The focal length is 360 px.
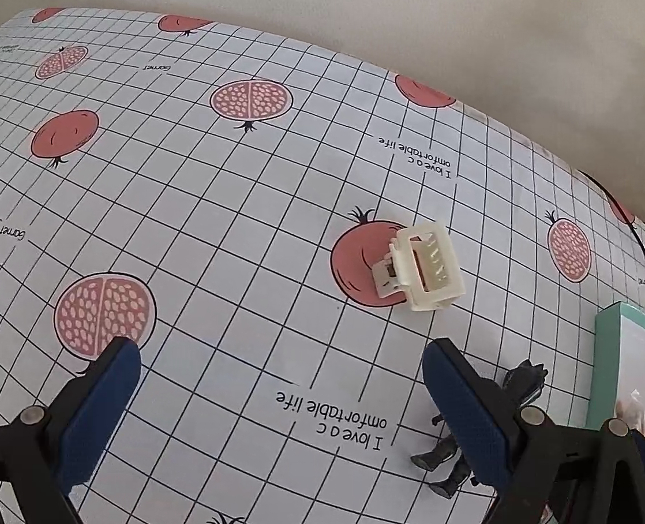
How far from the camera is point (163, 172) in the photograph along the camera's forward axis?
0.774 ft

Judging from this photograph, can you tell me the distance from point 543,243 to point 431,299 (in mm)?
152

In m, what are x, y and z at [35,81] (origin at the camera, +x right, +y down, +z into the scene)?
(-0.317, -0.202, 0.261)

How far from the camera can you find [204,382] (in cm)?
18.3

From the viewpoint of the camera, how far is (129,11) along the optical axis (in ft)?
1.086

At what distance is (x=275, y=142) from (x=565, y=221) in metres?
0.281

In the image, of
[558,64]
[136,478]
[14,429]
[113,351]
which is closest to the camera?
[14,429]

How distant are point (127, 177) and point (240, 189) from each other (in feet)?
0.291

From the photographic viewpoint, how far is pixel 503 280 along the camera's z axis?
0.246 metres

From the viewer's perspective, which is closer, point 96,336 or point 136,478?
point 136,478

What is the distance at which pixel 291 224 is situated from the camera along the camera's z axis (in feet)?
0.772

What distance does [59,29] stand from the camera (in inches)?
12.13

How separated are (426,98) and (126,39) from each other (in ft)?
1.130

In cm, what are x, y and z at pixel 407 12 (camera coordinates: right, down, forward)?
(10.7, -28.2, 32.6)

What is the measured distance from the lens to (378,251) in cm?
23.8

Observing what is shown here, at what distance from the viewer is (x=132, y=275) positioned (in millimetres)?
201

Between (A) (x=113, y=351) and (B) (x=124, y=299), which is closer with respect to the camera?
(A) (x=113, y=351)

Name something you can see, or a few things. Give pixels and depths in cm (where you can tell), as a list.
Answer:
- black figurine (451, 477): 16.7 cm
- box (627, 342)
